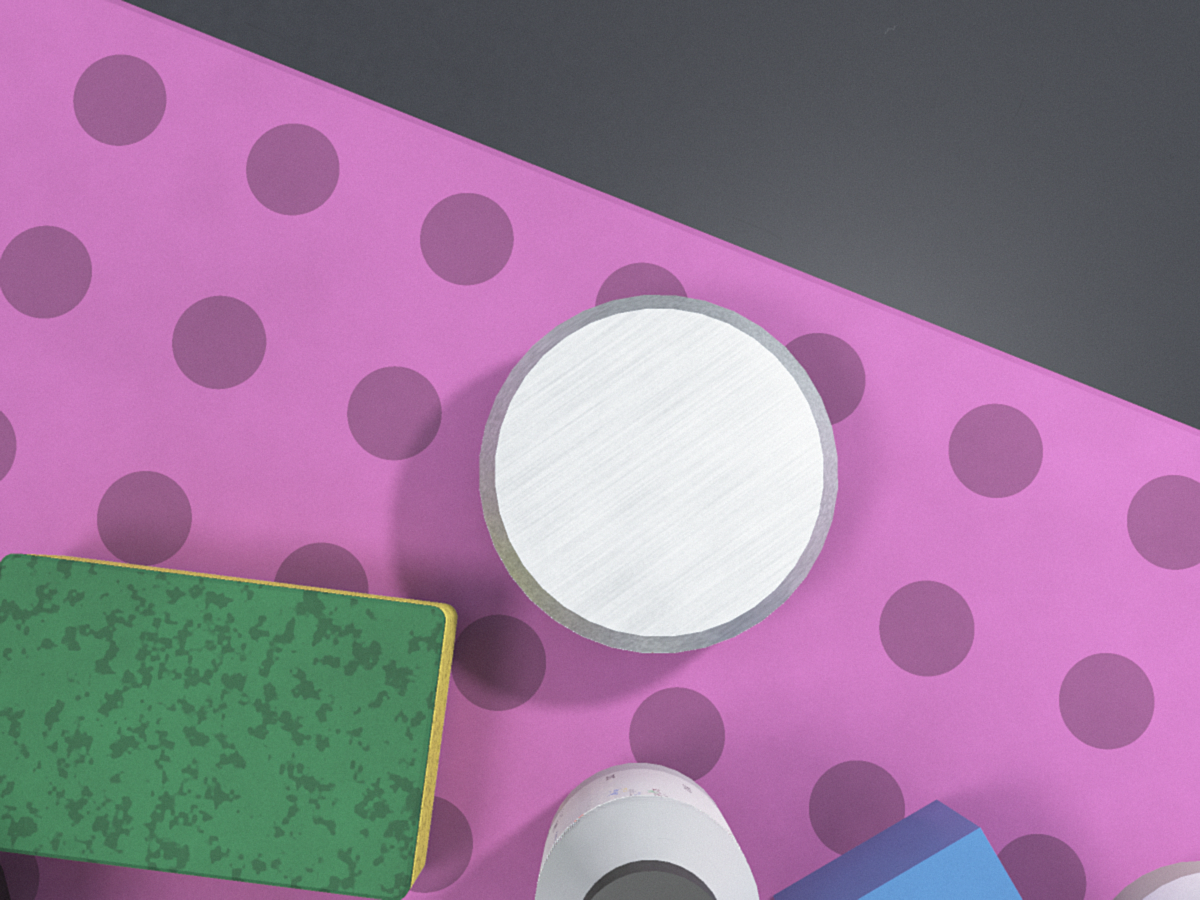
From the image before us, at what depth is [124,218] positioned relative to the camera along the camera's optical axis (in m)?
0.437

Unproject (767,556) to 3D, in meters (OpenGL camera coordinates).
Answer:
(0.039, -0.025, -0.395)

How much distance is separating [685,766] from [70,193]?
21.5cm

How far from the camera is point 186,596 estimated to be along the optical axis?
0.391 metres

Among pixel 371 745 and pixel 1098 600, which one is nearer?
pixel 371 745

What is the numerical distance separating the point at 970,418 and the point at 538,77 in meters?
0.868

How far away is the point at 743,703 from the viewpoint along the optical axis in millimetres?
427

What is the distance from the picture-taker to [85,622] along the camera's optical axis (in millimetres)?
390

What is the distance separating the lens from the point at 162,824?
38.7 cm

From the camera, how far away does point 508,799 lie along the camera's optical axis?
0.425 meters

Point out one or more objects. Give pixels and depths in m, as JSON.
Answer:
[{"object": "sponge", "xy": [219, 724], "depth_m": 0.388}]

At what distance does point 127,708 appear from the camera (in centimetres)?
38.9

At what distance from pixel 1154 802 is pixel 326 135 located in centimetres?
27.0

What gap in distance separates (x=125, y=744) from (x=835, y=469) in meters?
0.176

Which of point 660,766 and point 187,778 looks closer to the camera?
point 187,778

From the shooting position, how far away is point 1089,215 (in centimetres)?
124.0

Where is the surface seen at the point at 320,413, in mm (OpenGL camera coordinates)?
(-71, 9, -433)
